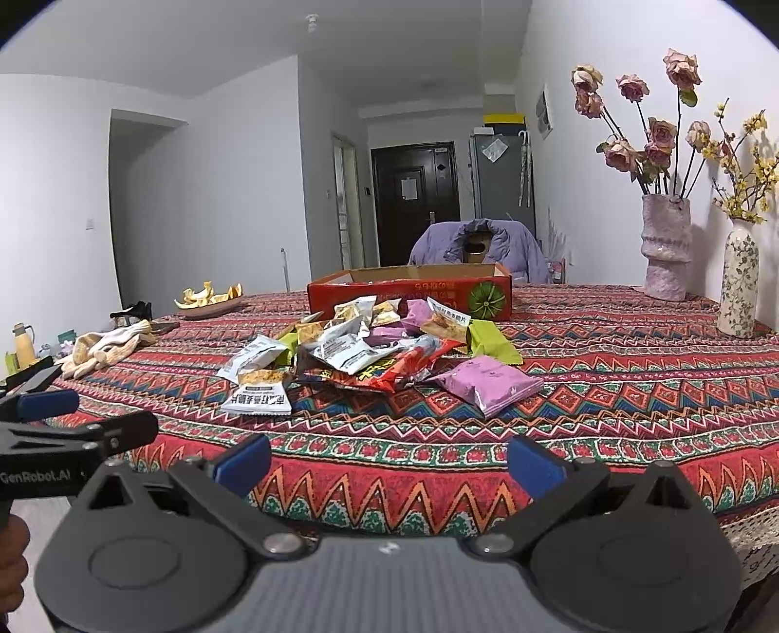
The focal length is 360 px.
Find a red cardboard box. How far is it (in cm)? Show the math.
Position in the image: (477, 291)
Opposite edges: (307, 292), (510, 292)
Span in pixels = 510 − 307 = 203 px
True span ≈ 32.3 cm
Depth = focal length × true span / span in pixels = 360 × 32.3 / 203 = 57.3 cm
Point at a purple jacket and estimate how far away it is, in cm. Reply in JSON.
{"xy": [515, 249], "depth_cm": 136.6}
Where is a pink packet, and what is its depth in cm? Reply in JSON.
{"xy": [488, 383], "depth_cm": 29.2}
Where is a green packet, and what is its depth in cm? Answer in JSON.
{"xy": [488, 341], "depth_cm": 38.8}
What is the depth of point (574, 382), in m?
0.31
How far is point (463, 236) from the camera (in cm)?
143.6
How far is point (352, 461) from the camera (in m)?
0.23
